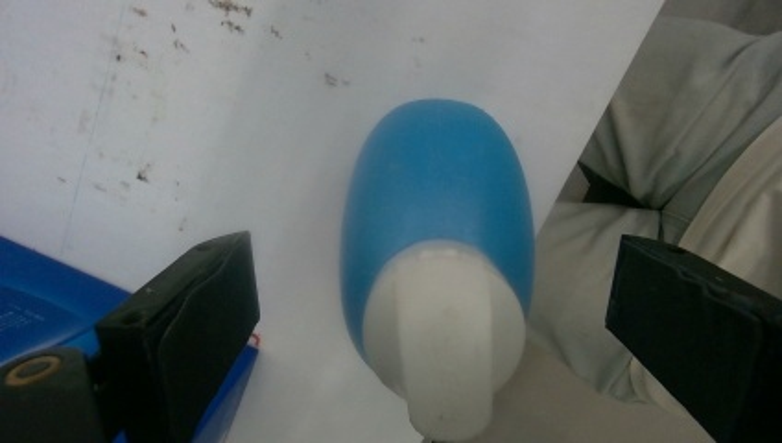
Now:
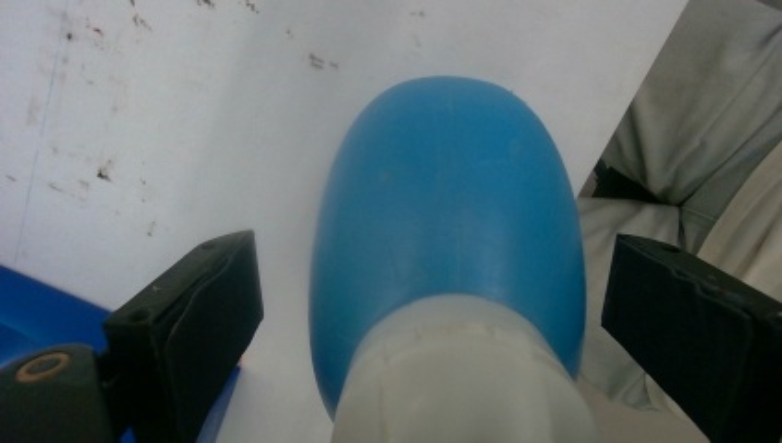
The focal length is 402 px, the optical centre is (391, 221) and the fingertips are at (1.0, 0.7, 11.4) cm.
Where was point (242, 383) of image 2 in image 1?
[259, 364]
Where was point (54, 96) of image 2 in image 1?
[102, 109]
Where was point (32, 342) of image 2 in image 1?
[80, 321]
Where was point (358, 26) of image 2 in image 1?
[367, 50]
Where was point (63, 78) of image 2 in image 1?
[111, 93]
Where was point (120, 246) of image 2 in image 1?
[154, 240]
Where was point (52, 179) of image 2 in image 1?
[97, 181]
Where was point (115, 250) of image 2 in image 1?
[149, 243]
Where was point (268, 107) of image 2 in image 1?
[287, 119]
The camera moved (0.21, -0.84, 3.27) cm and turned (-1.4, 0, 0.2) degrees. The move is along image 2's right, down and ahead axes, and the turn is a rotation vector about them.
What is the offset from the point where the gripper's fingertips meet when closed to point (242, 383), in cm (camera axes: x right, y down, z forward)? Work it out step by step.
In image 1: (259, 364)
Lens distortion: small
Without the rotation = (259, 364) rotated by (1.4, 0, -0.2) degrees = (261, 353)
Parallax in y = 353 - 383 = -30 px
Pixels from centre = 353 - 221 = 132 px
Depth = (focal length × move down - pixels from centre × move ahead) / parallax = (402 × (-0.84) - 132 × 3.27) / (-30) = (-337.68 - 431.64) / (-30) = -769.32 / (-30) = 25.6 cm
Right of the camera = (x - centre x) × depth / focal length = (242 - 391) × 25.6 / 402 = -9.5 cm
Down from the camera = (y - centre y) × depth / focal length = (383 - 221) × 25.6 / 402 = 10.3 cm
From the fingertips = (right, down, depth) - fingertips = (-9.5, 10.3, 25.6) - (1.0, 0.7, 11.4) = (-10.5, 9.6, 14.2) cm
If I closed now, would that point be between the fingertips? no
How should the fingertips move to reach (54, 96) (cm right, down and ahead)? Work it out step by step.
In image 1: (102, 109)
Lens distortion: small
Without the rotation = (102, 109) rotated by (1.4, 0, -0.2) degrees = (100, 99)
Parallax in x = 100 - 54 = 46 px
Pixels from centre = 100 - 391 = -291 px
Depth = (focal length × move right - pixels from centre × move ahead) / parallax = (402 × 0.21 - (-291) × 3.27) / 46 = (84.42 - (-951.57)) / 46 = 1035.99 / 46 = 22.5 cm
Right of the camera ≈ -19.1 cm
Down from the camera ≈ -7.1 cm
From the fingertips = (right, down, depth) - fingertips = (-19.1, -7.1, 22.5) - (1.0, 0.7, 11.4) = (-20.1, -7.8, 11.1) cm
If I closed now, would that point be between the fingertips? no
